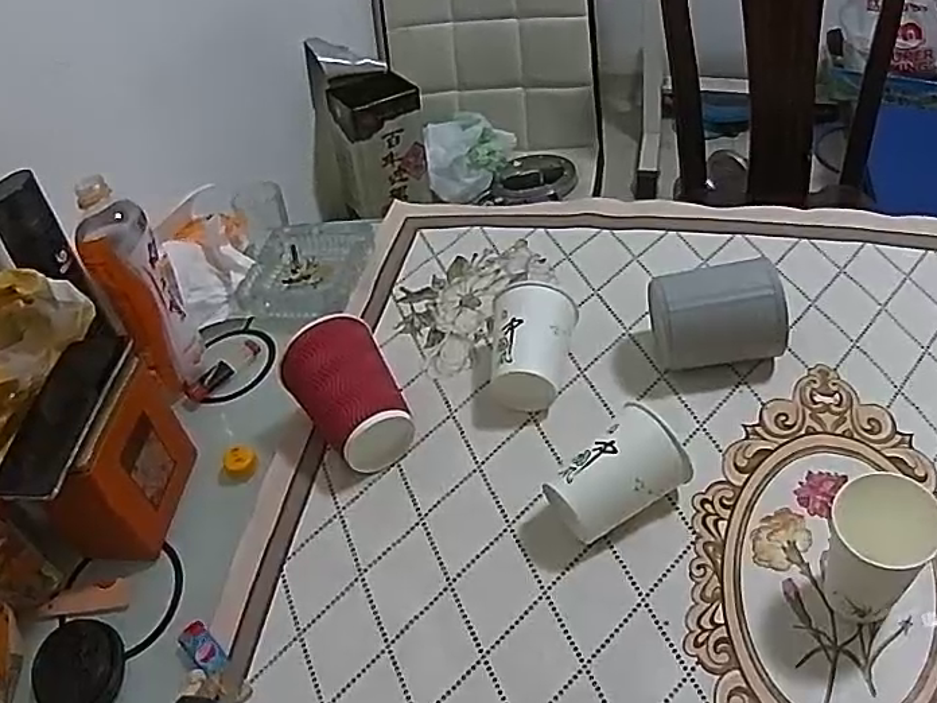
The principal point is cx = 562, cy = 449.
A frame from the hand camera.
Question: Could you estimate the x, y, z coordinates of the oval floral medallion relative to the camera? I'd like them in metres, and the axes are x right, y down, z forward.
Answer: (0.162, 0.153, 0.499)

